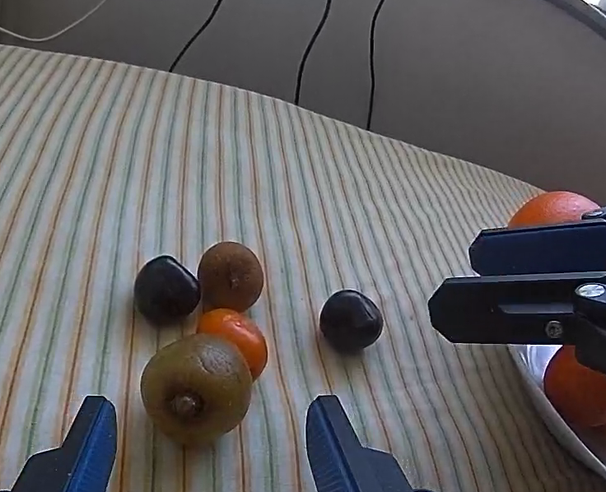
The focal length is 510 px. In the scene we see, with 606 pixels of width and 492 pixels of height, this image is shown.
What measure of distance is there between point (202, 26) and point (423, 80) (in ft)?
0.778

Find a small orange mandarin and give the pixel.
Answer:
(235, 341)

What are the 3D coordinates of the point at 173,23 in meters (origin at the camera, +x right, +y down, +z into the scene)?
(-0.114, -0.211, 0.431)

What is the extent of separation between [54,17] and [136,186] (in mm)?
311

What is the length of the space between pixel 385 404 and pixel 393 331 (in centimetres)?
4.2

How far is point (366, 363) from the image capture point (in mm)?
200

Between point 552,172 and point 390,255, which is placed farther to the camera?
point 552,172

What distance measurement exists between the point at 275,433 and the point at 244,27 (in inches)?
15.51

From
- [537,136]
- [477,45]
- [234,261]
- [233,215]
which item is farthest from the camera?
[537,136]

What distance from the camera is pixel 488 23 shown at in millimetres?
478

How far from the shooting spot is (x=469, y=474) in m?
0.173

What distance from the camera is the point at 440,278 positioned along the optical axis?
264 millimetres

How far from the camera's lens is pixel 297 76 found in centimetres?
48.3

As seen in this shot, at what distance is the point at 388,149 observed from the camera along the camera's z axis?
0.361 meters

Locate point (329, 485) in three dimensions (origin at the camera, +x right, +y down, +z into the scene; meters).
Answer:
(0.007, 0.048, 0.095)

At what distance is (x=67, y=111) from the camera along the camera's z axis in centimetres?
25.3

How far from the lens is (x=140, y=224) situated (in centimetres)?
21.0

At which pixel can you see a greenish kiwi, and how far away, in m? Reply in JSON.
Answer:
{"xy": [195, 387], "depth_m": 0.127}

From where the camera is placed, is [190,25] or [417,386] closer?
[417,386]
